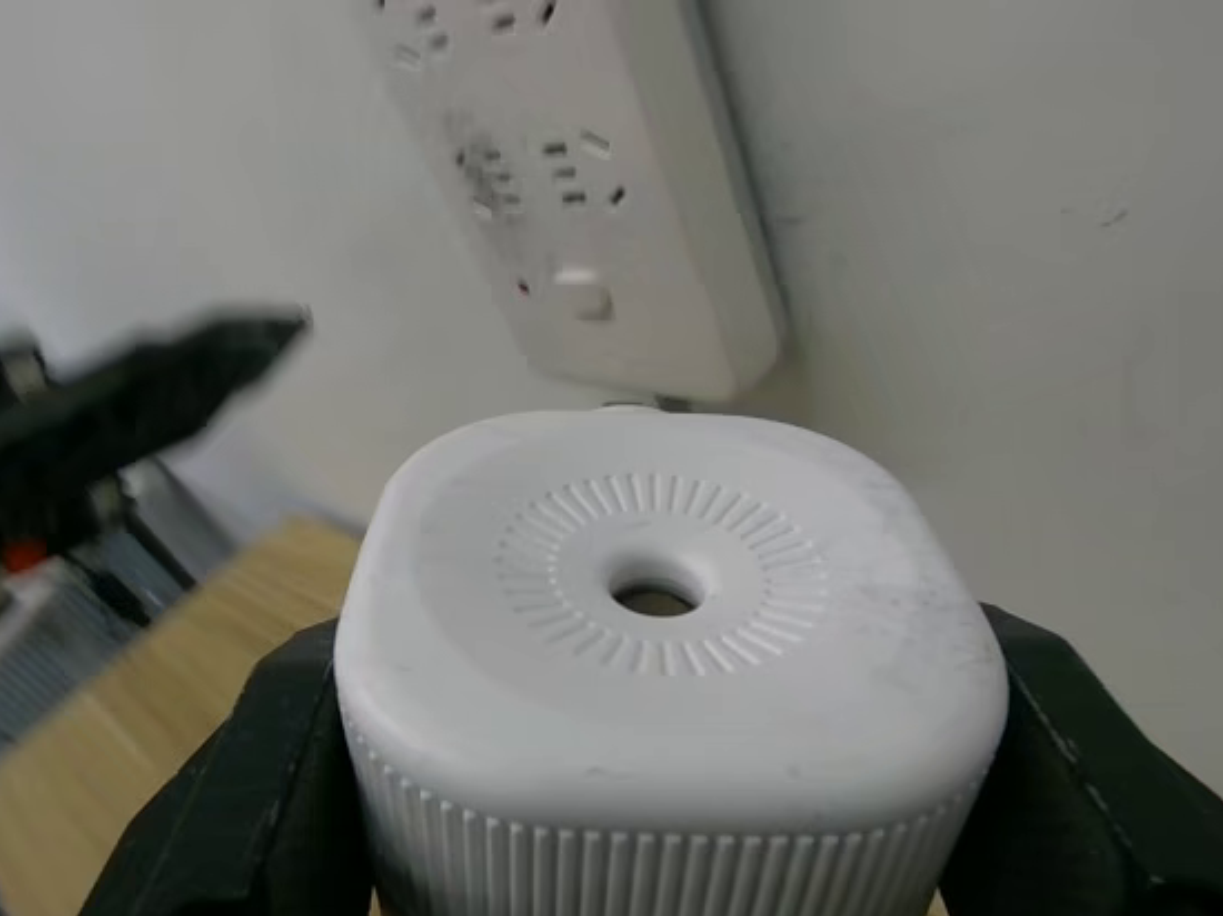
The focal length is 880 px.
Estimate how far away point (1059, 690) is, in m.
0.072
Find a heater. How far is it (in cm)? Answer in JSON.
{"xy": [661, 623], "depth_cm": 7.5}
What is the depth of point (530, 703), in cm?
6.5
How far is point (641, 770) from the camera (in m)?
0.060
